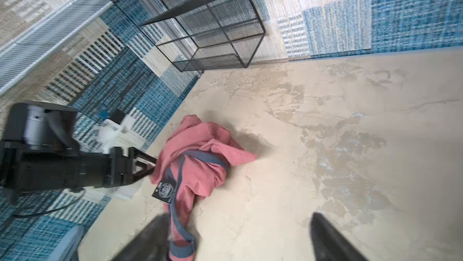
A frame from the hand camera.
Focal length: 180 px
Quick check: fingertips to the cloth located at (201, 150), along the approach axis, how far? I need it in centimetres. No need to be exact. 25cm
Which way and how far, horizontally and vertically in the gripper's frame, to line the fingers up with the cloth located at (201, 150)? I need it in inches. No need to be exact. Left: 3in, down: 5in
